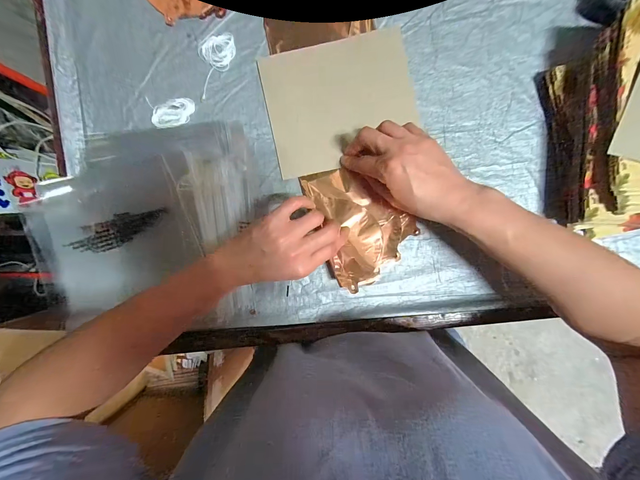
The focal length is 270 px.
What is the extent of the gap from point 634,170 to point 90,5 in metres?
0.70

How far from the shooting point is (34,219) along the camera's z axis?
1.147ft

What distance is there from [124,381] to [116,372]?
14 mm

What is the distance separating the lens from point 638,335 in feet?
0.76

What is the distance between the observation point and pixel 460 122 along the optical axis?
0.35 metres

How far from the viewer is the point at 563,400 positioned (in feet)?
3.34

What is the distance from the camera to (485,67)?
349 mm

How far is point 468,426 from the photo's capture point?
187mm

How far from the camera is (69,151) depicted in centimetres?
36.7

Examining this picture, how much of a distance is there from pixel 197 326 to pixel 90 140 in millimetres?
305

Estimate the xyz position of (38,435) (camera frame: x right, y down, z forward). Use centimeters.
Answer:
(-21.0, 14.6, 20.1)

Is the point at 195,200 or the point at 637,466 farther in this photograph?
the point at 195,200

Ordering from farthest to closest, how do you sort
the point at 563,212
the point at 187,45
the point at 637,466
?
1. the point at 187,45
2. the point at 563,212
3. the point at 637,466

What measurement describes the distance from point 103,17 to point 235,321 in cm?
46.2

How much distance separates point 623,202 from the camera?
0.939ft

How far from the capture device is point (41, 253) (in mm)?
359

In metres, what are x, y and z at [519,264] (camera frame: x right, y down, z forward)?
(0.193, 0.024, 0.260)

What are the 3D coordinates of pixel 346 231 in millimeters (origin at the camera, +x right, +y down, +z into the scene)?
(34, -11, 348)

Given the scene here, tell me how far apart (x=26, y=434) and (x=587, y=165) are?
0.58m

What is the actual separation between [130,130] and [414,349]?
1.513ft

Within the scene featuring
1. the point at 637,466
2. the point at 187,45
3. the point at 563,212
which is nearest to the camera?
the point at 637,466

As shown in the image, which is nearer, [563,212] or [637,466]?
[637,466]

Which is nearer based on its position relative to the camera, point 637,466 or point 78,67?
point 637,466
